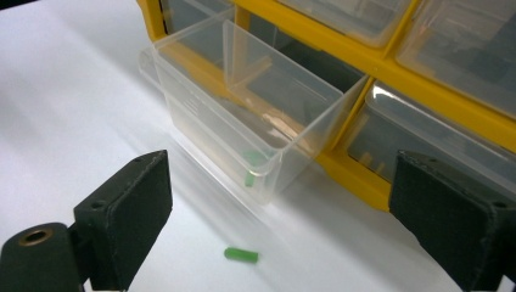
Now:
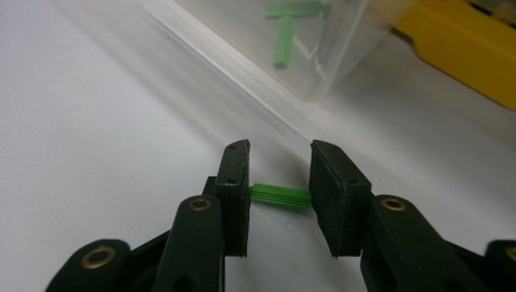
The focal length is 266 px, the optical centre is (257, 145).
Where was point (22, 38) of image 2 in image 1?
[96, 153]
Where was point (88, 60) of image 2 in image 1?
hidden
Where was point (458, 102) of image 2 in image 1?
[348, 203]
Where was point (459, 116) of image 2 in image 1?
[348, 211]
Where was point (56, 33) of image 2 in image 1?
[117, 150]
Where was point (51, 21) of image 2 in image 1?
[114, 142]
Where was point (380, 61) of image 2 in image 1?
[307, 177]
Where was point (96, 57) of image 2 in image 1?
hidden
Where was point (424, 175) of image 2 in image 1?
[326, 246]
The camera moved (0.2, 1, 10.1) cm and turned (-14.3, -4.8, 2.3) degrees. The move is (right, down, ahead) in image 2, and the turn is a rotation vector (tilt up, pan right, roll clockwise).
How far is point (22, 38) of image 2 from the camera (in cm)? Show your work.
In image 1: (96, 153)
Lens distortion: small
Corrected for the turn = (96, 153) rotated by (14.3, 4.8, -2.3) degrees = (121, 93)
Parallax in x = 121 - 22 = 99 px
Pixels from centre = 121 - 257 = -136 px
Depth = (focal length * move right - pixels from centre * move ahead) / parallax = (266 * 0.2 - (-136) * 10.1) / 99 = (53.2 - (-1373.6)) / 99 = 1426.8 / 99 = 14.4 cm
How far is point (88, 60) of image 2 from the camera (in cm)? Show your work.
In image 1: hidden, so can't triangulate
Depth ≈ 13.9 cm
